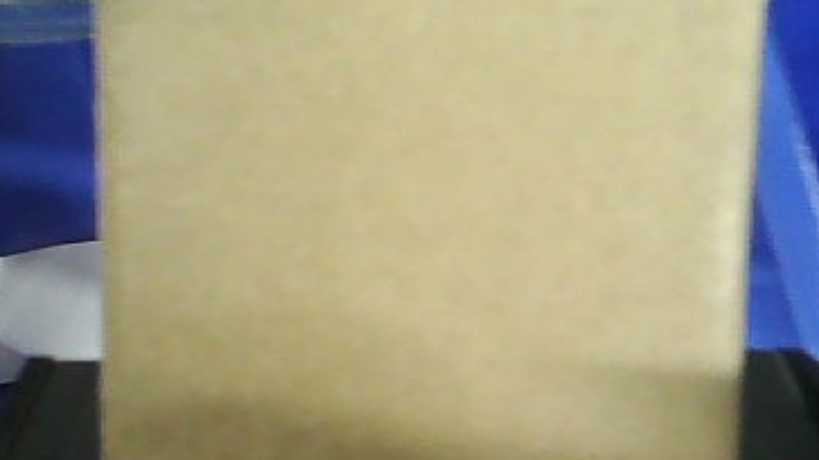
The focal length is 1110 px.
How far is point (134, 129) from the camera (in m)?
0.085
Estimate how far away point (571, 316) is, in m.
0.083
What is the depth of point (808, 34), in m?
0.734
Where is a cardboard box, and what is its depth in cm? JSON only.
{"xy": [425, 28], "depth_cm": 7.6}
